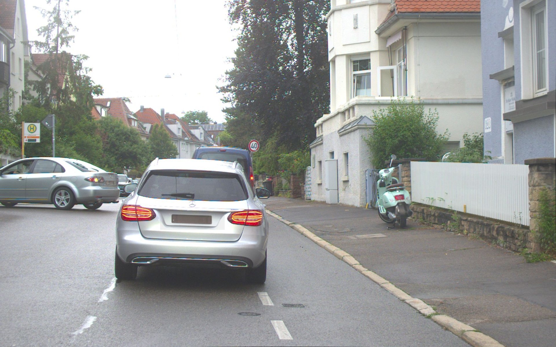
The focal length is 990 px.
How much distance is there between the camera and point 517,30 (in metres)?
20.6

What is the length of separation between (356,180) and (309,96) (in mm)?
11477

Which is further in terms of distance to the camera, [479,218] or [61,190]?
[61,190]

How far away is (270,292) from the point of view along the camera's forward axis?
1094 centimetres

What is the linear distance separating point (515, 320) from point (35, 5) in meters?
74.0

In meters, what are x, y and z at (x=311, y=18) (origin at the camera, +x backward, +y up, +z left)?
(-40.12, 6.11, -1.44)

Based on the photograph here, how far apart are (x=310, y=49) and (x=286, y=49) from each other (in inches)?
124

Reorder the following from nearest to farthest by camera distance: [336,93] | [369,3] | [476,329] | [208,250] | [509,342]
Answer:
[509,342], [476,329], [208,250], [369,3], [336,93]

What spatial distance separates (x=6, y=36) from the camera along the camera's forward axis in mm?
68561

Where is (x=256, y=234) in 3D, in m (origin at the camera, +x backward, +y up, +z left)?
(-10.82, -0.70, 0.22)

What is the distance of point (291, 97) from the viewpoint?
40.9m

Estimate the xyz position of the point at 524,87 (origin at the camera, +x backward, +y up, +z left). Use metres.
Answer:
(-20.50, 1.70, -5.14)

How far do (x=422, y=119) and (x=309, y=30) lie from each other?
45.5 ft

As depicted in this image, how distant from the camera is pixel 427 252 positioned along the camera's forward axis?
1525 centimetres

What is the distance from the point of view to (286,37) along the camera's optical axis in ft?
145

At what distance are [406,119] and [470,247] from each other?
11.9 metres

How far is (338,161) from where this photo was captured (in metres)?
31.7

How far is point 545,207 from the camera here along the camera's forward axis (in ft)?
44.3

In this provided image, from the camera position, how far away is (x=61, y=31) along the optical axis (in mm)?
72731

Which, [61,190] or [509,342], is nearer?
[509,342]

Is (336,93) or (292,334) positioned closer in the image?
(292,334)

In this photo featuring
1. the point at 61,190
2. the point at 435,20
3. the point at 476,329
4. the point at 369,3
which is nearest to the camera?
the point at 476,329

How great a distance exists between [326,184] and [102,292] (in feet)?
86.3
